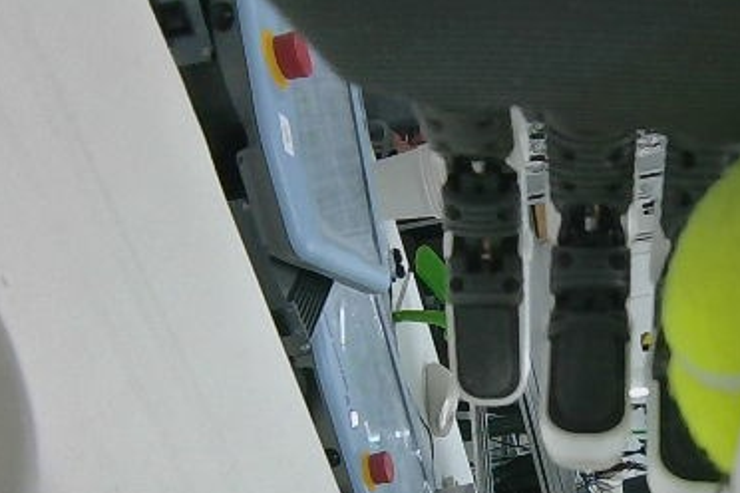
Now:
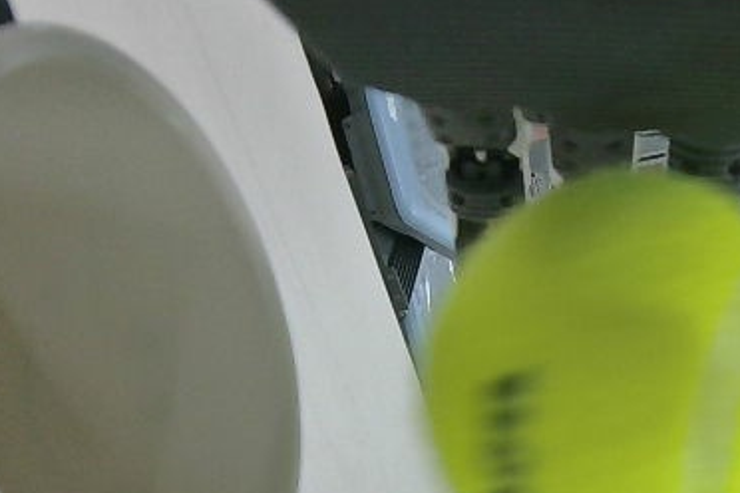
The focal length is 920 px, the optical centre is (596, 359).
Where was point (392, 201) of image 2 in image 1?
[286, 236]
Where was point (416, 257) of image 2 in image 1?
[322, 291]
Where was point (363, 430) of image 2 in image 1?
[235, 473]
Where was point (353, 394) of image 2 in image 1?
[224, 436]
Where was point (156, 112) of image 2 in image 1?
out of view
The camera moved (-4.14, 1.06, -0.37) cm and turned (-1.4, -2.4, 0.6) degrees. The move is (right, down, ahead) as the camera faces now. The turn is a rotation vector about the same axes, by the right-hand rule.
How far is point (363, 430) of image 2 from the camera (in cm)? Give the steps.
Same point in image 1: (235, 473)
Lens distortion: small
With the camera's turn undone = (235, 473) rotated by (1.4, 2.4, -0.6) degrees = (281, 452)
Parallax in x = 281 - 363 = -82 px
Pixels from centre = 281 - 596 = -315 px
Depth = (focal length * move right - pixels from centre * move ahead) / parallax = (920 * (-4.14) - (-315) * (-0.37)) / (-82) = (-3808.8 - 116.55) / (-82) = -3925.35 / (-82) = 47.9 cm
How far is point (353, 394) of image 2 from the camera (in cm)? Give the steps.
Same point in image 1: (224, 436)
Lens distortion: small
With the camera's turn undone = (224, 436) rotated by (1.4, 2.4, -0.6) degrees = (269, 416)
Parallax in x = 269 - 353 = -84 px
Pixels from centre = 269 - 596 = -327 px
Depth = (focal length * move right - pixels from centre * move ahead) / parallax = (920 * (-4.14) - (-327) * (-0.37)) / (-84) = (-3808.8 - 120.99) / (-84) = -3929.79 / (-84) = 46.8 cm
